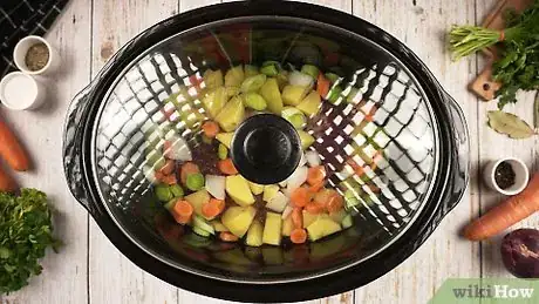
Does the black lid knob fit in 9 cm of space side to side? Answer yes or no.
yes
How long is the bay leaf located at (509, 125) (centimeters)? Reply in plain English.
The estimate for the length of the bay leaf located at (509, 125) is 5.4 cm.
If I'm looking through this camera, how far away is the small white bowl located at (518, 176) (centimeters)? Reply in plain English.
The camera's distance to the small white bowl located at (518, 176) comes out to 130.7 cm.
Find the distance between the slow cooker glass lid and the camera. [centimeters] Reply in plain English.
The depth of the slow cooker glass lid is 104.3 cm.
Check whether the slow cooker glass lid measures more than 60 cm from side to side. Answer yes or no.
no
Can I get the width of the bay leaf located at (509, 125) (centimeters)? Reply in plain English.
The bay leaf located at (509, 125) measures 2.4 cm across.
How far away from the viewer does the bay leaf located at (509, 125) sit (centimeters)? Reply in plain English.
The bay leaf located at (509, 125) lies at roughly 131.1 cm from the camera.
